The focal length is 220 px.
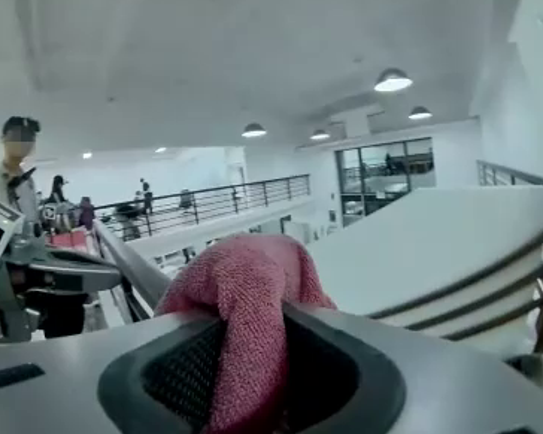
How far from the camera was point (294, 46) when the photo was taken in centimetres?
401.7

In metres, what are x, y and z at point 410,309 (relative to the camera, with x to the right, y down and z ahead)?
(1.069, 0.721, 1.579)

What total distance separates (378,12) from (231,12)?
8.514 feet

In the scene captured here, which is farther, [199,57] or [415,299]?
[199,57]

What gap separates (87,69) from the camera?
312.6cm

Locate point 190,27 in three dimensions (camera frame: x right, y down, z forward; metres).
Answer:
(-1.361, -3.251, 2.994)

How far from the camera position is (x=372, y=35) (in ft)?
11.829

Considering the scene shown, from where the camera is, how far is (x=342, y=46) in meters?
4.052

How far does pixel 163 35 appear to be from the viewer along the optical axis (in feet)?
9.800

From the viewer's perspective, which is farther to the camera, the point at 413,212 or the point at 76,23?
the point at 76,23

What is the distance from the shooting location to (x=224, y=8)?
8.895 feet

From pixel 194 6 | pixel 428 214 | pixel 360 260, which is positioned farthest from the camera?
pixel 194 6

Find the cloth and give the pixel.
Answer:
(243, 330)

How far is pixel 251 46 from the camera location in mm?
3872

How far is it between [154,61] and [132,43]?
70.4cm

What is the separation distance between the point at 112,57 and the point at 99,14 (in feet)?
3.664

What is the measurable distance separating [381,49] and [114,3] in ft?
17.140

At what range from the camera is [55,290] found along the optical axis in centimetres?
19.2
